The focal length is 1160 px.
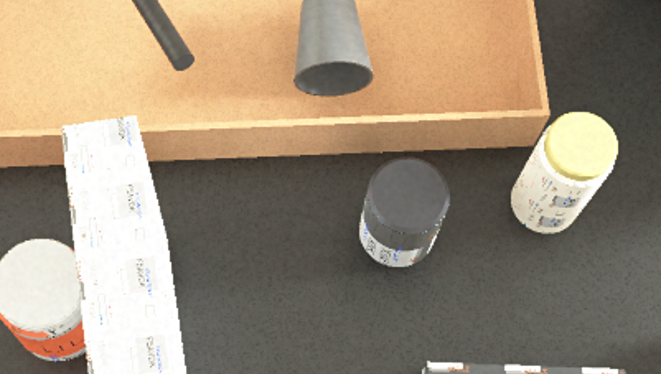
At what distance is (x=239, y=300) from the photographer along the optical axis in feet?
3.666

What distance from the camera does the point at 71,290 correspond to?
0.988 m

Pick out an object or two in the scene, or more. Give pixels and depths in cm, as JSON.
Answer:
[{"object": "jar", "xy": [564, 172], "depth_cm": 102.0}, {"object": "cup", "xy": [330, 42], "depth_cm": 113.3}]

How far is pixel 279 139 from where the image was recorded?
113.2cm

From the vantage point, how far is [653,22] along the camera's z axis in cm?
124.9

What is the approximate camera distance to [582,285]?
3.743ft

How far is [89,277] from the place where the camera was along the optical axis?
816 mm

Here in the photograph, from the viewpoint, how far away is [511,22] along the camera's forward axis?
48.51 inches

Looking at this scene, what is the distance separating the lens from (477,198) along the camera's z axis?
45.96 inches
